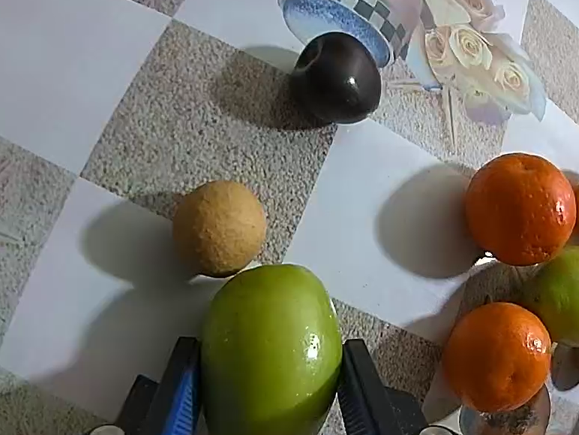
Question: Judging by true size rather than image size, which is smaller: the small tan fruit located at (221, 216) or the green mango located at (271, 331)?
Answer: small tan fruit

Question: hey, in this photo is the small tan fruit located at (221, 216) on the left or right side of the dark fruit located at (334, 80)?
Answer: left

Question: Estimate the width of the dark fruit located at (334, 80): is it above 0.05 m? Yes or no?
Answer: No

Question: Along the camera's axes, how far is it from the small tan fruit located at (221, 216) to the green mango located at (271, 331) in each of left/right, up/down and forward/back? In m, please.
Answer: 0.012 right; 0.026 down; 0.012 back

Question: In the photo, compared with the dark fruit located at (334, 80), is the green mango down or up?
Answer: down

